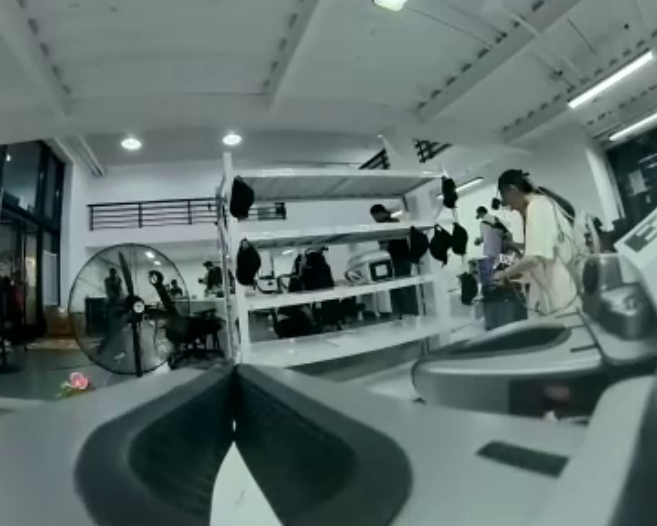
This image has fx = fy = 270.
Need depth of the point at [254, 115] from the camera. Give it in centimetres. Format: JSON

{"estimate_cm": 231.3}

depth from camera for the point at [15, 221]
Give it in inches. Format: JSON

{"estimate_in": 107.7}

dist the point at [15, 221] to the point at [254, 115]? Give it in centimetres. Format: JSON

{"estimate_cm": 480.3}

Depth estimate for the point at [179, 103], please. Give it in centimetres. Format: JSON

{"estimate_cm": 194.8}

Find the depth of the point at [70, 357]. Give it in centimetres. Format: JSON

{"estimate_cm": 252.9}

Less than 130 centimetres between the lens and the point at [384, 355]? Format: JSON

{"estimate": false}

